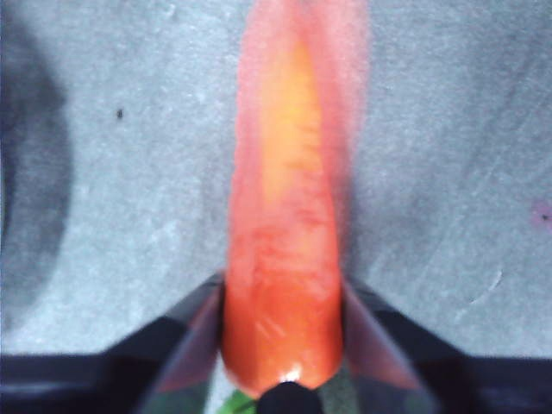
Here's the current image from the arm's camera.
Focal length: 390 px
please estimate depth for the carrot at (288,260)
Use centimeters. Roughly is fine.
11 centimeters.
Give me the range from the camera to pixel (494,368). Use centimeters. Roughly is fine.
9 centimeters.
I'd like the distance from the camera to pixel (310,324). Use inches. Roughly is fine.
4 inches.
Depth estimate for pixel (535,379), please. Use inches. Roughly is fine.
3 inches.
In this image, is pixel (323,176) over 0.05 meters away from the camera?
Yes.
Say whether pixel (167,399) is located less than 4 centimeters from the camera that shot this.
No.
